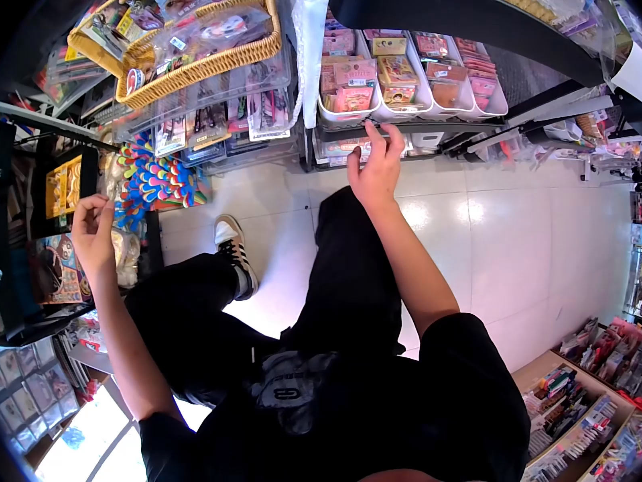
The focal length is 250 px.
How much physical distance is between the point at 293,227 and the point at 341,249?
342 mm

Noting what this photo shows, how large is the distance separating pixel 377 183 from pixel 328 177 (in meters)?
0.43

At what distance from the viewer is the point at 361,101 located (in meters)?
0.34

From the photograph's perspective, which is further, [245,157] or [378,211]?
[245,157]

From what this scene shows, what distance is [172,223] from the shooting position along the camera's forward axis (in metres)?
0.80

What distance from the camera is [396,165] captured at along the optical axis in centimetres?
39.1

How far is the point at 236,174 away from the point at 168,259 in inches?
16.47

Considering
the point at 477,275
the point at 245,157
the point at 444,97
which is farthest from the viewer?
the point at 477,275

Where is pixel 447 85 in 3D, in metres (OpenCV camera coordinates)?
(0.235, -0.298, 0.354)

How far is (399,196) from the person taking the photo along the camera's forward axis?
870mm

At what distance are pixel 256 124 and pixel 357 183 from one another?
20.1cm

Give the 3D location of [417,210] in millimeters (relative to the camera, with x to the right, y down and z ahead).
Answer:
(357, -115, 863)

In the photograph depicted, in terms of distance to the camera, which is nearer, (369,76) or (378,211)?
(369,76)

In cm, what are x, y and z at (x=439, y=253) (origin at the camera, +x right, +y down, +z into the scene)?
(46.6, 5.0, 89.3)

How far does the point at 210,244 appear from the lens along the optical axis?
0.81m

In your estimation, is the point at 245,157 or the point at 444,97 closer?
the point at 444,97

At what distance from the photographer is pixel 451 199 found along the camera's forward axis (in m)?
0.85

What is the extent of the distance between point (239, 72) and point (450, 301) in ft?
1.87

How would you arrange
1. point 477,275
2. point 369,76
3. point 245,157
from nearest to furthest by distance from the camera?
point 369,76, point 245,157, point 477,275

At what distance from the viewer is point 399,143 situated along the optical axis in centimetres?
34.4

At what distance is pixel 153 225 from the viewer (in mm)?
720

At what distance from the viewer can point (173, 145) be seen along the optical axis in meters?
0.37

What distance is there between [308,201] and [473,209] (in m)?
0.64
